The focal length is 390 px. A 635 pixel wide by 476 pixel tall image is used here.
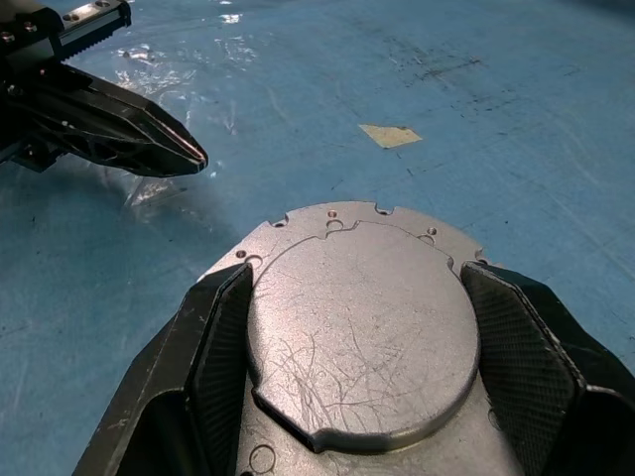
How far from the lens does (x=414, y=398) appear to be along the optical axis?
0.255ft

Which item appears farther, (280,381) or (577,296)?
(577,296)

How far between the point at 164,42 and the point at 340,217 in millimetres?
276

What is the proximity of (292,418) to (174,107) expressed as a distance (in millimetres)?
218

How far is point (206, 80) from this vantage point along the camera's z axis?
0.862ft

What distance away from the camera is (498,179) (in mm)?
193

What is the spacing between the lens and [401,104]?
24.3 centimetres

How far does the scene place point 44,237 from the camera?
0.551 feet

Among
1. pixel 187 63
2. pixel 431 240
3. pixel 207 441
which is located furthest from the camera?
pixel 187 63

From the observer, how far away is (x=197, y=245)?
165mm

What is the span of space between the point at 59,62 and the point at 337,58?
192 millimetres

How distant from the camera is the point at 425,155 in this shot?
0.681 feet

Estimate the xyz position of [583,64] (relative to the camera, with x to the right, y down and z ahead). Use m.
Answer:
(0.195, -0.128, 0.280)

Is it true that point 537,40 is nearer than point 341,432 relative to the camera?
No

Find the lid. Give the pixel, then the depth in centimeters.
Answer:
(361,332), 8.8 centimeters

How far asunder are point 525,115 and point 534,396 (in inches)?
8.39

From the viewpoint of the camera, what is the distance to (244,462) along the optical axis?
7.4cm

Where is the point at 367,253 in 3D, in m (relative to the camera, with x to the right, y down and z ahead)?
(0.014, 0.003, 0.104)
